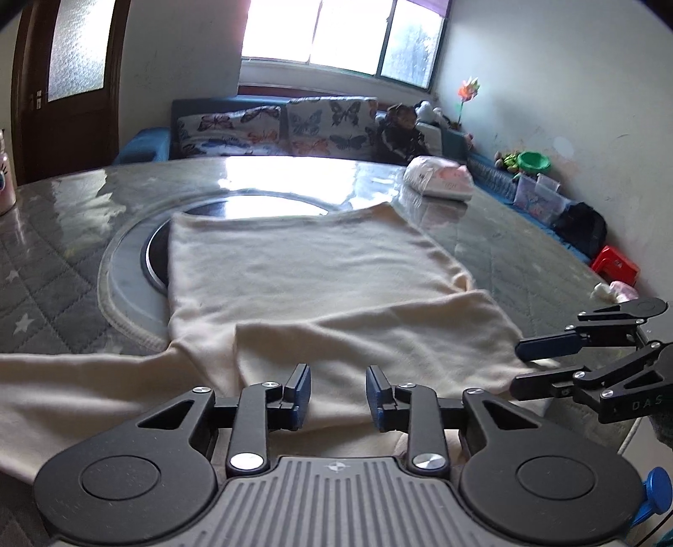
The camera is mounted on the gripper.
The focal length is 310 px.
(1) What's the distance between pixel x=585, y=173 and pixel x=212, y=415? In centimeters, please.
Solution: 248.7 centimeters
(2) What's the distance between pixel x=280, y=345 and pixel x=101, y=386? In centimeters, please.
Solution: 11.8 centimeters
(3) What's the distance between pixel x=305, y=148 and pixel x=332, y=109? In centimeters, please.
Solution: 31.7 centimeters
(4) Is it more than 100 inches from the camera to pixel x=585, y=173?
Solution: no
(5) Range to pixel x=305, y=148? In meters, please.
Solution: 1.750 meters
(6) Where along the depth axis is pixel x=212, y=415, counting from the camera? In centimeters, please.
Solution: 8.6 centimeters
